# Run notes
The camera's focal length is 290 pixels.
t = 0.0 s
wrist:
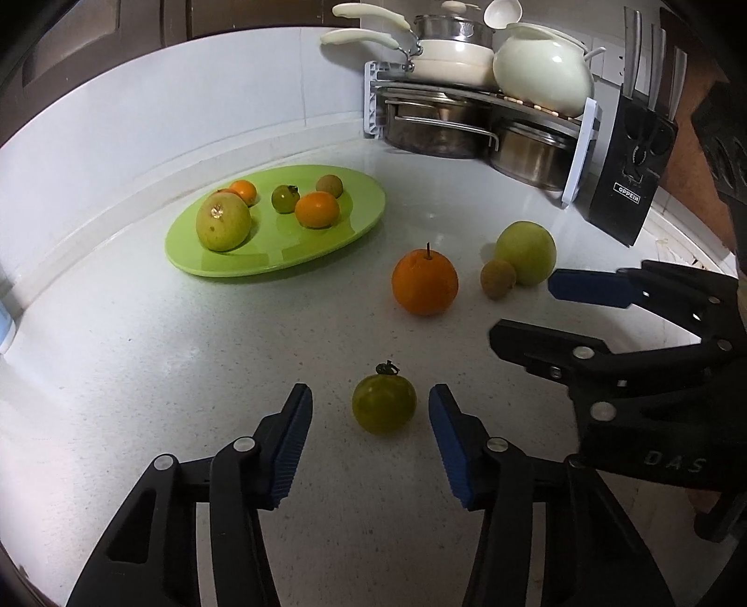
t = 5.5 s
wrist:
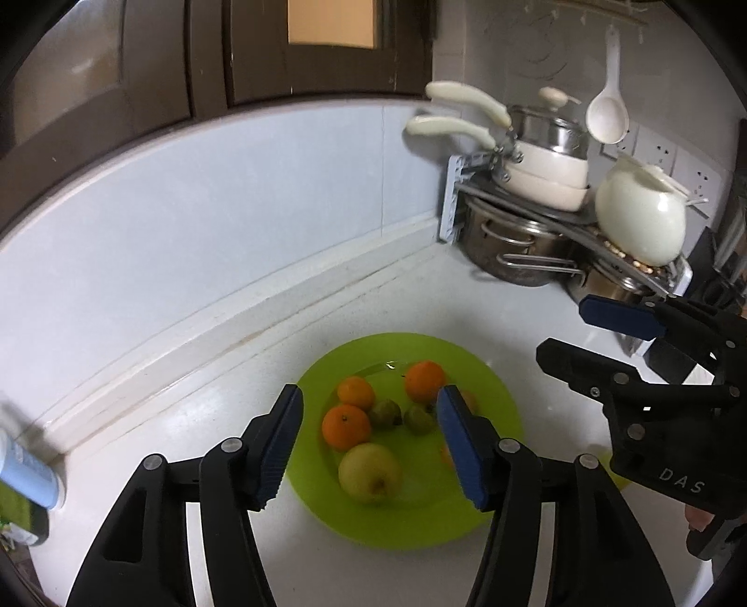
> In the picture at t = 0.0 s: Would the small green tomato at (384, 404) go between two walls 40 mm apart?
Yep
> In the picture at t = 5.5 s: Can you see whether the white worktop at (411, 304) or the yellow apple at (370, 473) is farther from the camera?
That's the white worktop.
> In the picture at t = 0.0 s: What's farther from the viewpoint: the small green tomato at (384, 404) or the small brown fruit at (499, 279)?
Farther: the small brown fruit
